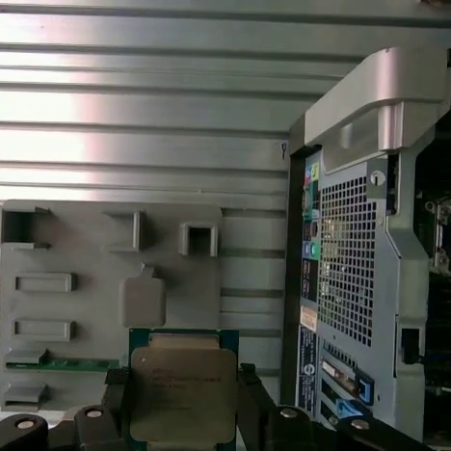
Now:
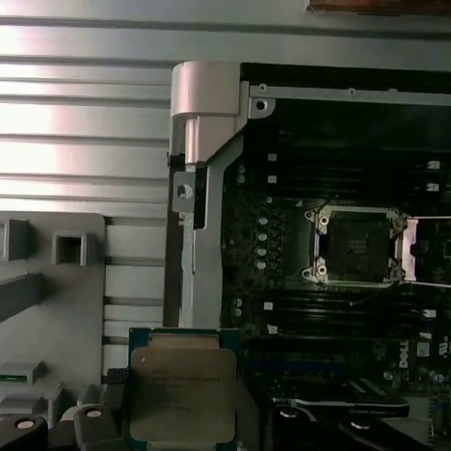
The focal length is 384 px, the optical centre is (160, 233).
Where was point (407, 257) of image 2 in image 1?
out of view
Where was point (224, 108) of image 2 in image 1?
[430, 94]
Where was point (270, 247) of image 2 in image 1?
hidden
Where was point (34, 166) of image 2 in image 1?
[149, 157]
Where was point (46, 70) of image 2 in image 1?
[160, 62]
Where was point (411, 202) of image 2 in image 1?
out of view
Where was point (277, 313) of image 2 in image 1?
hidden
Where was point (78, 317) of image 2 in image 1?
[195, 309]
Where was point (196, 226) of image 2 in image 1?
[388, 213]
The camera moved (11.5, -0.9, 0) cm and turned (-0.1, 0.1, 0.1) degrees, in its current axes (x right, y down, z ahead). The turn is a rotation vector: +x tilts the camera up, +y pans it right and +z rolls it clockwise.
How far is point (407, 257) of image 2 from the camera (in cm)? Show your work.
Same point in image 1: out of view, so can't triangulate
Estimated depth ≈ 34.8 cm
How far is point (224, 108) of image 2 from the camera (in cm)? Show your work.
Same point in image 1: (430, 94)
Lens distortion: too large to triangulate
Estimated depth ≈ 21.2 cm
